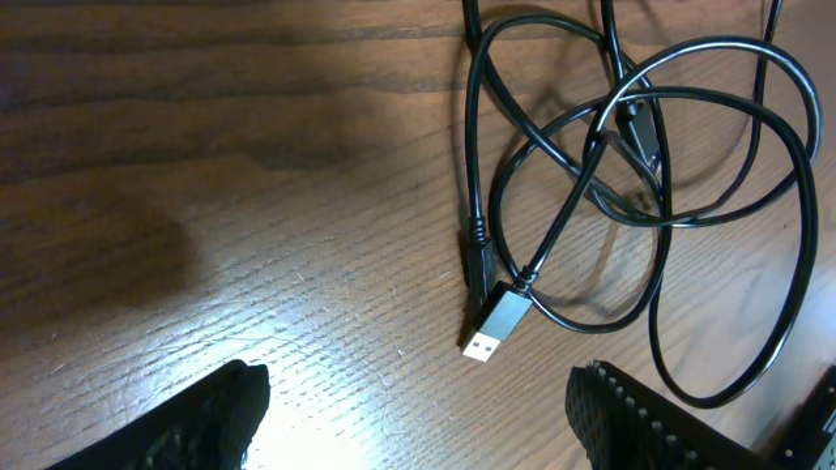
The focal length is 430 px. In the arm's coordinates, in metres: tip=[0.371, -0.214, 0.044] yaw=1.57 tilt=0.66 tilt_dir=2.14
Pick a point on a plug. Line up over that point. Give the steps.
Plug: pixel (500, 313)
Where the gripper would land: (329, 320)
Gap right in the picture ≈ 0.065 m
Gap up in the picture ≈ -0.005 m
Picture right, in the arm's axes = (cos(yaw), sin(yaw)) = (cos(1.57), sin(1.57)) = (0.001, 1.000)
Picture up, in the arm's axes = (-sin(yaw), cos(yaw)) = (-1.000, 0.001)
Move = gap right * picture right + gap up * picture up = 0.065 * (0.001, 1.000) + (-0.005) * (-1.000, 0.001) = (0.005, 0.065) m
New position = tip + move = (0.371, -0.214) + (0.005, 0.065) = (0.376, -0.149) m
Distance to move = sqrt(0.005^2 + 0.065^2) = 0.065 m
Lined up to begin with (within 0.02 m)? 0.065 >= 0.02, so no
